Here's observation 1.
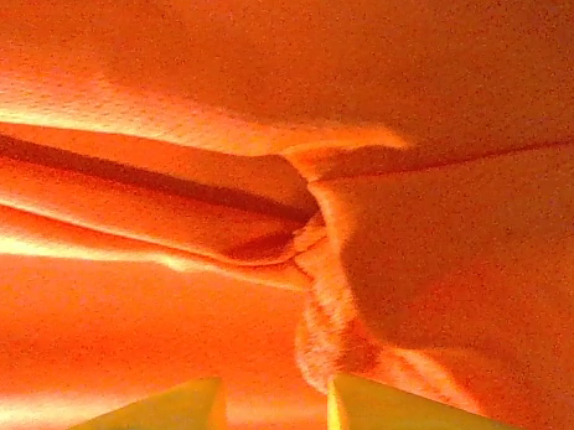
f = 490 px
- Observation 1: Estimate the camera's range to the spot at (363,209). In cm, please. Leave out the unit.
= 10.1
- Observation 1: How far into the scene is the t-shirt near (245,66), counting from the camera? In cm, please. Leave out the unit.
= 9.8
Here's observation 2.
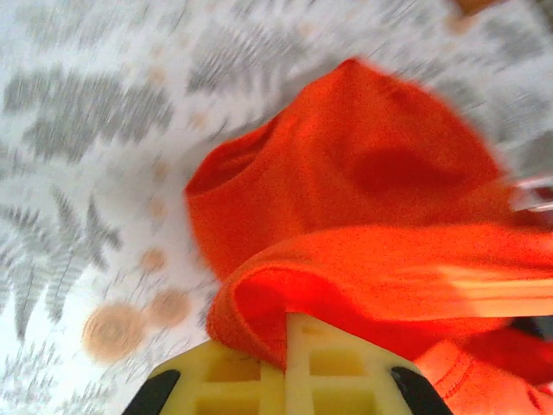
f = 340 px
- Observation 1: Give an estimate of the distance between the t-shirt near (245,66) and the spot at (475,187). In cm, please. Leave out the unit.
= 5.4
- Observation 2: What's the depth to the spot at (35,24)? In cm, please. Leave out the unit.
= 29.5
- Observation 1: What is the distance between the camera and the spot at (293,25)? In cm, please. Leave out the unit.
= 9.8
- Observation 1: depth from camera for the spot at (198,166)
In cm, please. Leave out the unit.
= 11.4
